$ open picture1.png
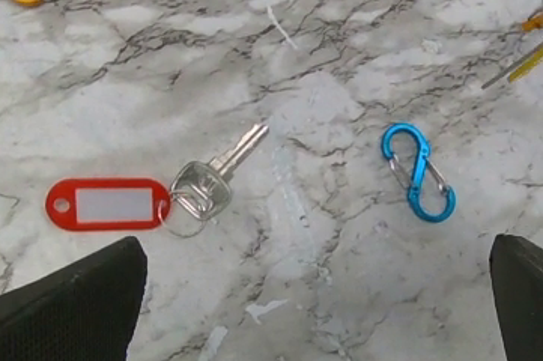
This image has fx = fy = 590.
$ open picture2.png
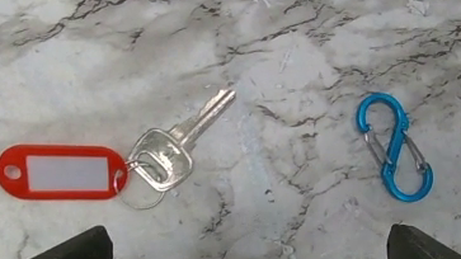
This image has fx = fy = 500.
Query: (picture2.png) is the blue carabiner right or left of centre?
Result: right
